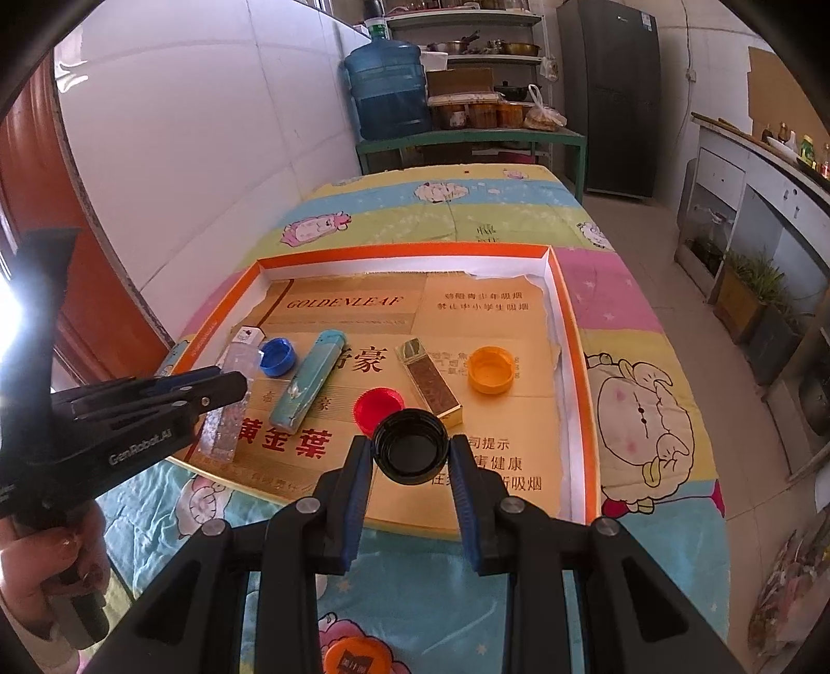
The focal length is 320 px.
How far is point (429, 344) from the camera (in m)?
0.227
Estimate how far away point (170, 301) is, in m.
0.294
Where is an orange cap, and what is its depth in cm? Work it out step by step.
Location: (491, 370)
Edges: (468, 370), (514, 370)
Apparent size = 514 - 468 = 46 px
True size ≈ 2.9 cm
Depth = focal length · true size / apparent size = 320 · 2.9 / 46 = 20.2 cm
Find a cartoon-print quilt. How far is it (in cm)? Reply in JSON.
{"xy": [410, 593], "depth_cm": 12.4}
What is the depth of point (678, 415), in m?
0.157
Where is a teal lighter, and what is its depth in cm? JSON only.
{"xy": [292, 406], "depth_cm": 19.3}
